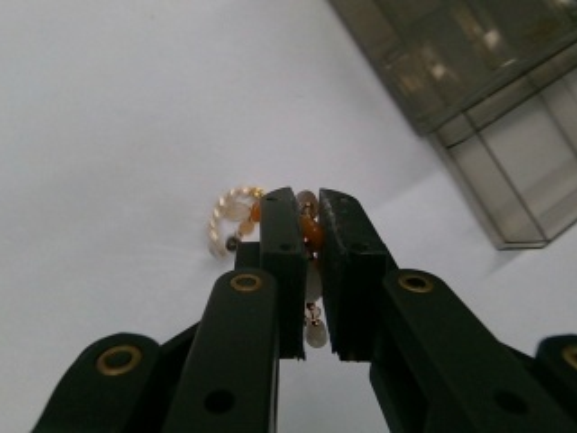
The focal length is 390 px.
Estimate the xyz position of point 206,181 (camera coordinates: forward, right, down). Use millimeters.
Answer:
(204, -43, -19)

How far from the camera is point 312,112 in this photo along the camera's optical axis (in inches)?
8.65

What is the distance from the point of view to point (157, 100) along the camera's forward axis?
0.674 feet

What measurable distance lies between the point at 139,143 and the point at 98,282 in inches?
2.91

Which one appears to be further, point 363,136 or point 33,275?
point 363,136

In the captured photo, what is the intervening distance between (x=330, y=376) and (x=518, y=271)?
0.400ft

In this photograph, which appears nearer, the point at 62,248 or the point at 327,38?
the point at 62,248

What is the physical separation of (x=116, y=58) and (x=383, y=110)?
151mm

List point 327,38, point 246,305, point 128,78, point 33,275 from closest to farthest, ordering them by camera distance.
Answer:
point 246,305, point 33,275, point 128,78, point 327,38

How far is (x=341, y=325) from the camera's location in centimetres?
8.3

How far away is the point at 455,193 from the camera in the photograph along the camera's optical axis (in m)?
0.228

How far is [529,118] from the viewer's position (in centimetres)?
24.1

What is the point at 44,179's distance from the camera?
0.621 ft

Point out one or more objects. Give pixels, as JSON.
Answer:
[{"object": "bracelet", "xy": [309, 237]}]

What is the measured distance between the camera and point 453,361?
0.056 metres

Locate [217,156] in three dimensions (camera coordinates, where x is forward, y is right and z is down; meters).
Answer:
(0.207, -0.038, -0.032)

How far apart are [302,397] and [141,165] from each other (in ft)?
0.473

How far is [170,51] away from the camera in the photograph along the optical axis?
8.29 inches
